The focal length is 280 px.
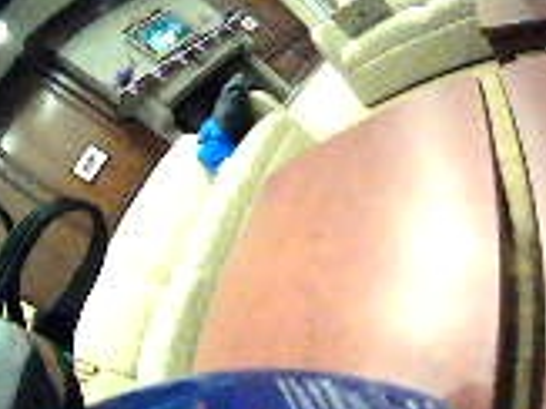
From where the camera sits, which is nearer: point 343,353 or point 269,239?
point 343,353

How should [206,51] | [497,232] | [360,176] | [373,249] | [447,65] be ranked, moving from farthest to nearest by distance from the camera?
[206,51], [447,65], [360,176], [373,249], [497,232]

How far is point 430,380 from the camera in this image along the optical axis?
0.15 metres

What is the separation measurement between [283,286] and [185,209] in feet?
2.68

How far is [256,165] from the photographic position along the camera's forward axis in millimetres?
958

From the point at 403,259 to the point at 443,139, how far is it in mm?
187

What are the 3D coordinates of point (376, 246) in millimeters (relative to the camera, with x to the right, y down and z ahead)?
(115, 45, 288)

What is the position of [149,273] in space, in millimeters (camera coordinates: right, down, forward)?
(-461, 221, 931)

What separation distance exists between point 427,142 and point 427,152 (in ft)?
0.07

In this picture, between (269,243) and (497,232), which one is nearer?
(497,232)

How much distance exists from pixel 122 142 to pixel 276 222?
5.614ft

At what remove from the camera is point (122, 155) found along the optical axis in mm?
1752

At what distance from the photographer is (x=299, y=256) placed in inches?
15.50

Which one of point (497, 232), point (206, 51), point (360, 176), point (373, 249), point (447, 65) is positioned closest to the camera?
point (497, 232)

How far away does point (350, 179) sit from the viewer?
42.0 centimetres

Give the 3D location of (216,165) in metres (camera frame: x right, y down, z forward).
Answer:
(-0.248, -0.170, 1.191)

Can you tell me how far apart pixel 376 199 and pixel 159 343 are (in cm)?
65.7

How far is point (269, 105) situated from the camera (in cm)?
127.7

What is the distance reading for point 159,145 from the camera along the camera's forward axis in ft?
6.33

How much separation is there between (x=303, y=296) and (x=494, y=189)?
0.26m

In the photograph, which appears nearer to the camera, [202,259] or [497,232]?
[497,232]

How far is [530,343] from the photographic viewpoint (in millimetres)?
125

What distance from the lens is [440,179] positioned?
0.28 m
